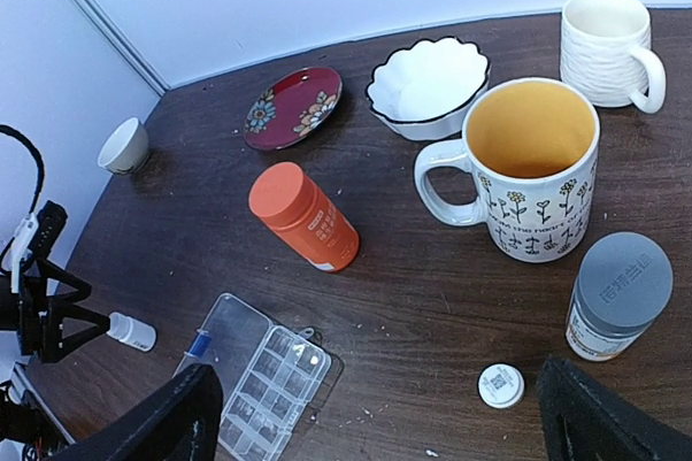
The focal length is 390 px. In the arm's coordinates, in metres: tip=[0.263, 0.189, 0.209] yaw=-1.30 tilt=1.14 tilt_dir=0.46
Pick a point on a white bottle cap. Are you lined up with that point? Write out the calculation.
White bottle cap: at (501, 381)
Going straight down, the gripper lands at: (483, 422)
Gap right in the picture ~ 0.021 m
Gap up in the picture ~ 0.022 m
Picture right, in the arm's axes = (cos(yaw), sin(yaw)) = (cos(-1.30), sin(-1.30)) = (0.267, -0.964)
Picture up, in the arm's axes = (-sin(yaw), cos(yaw)) = (0.964, 0.267)
Move = gap right * picture right + gap up * picture up = 0.021 * (0.267, -0.964) + 0.022 * (0.964, 0.267) = (0.027, -0.014) m
New position = tip + move = (0.263, 0.189) + (0.027, -0.014) = (0.290, 0.175) m
Distance to move = sqrt(0.027**2 + (-0.014)**2) = 0.030 m
Lined up (within 0.02 m)? 0.030 >= 0.02, so no
